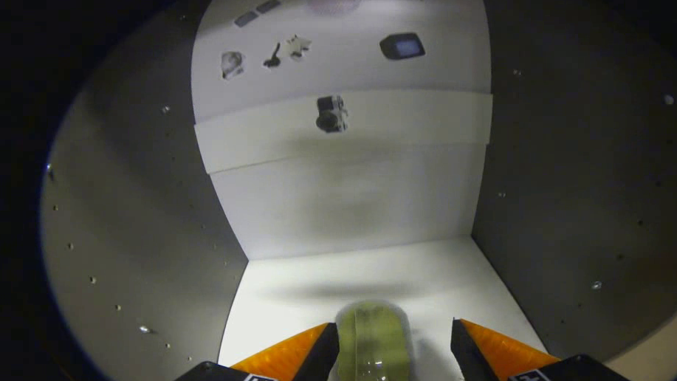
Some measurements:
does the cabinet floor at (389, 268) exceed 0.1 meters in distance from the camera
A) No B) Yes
B)
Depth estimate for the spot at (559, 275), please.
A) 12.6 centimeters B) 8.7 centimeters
A)
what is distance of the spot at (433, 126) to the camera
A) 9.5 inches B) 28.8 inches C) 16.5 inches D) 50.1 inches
A)
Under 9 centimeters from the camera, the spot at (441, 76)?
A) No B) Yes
A)
